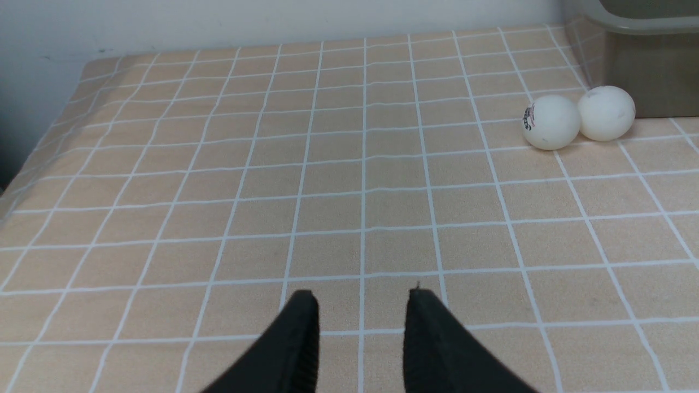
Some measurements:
Q1. Is pixel (445, 135) further away from the camera than pixel (643, 342)? (yes/no)
A1. yes

Q2. Please report the distance between the lens and pixel (438, 135).
A2. about 15.8 inches

Q3. Which one's nearer, pixel (408, 269) or pixel (612, 166)?
A3. pixel (408, 269)

Q4. What's the spatial distance between pixel (58, 185) and pixel (681, 152)?
A4. about 18.7 inches

Q5. Based on this photo, what's the distance between pixel (408, 269) and pixel (445, 135)?
A5. about 5.6 inches

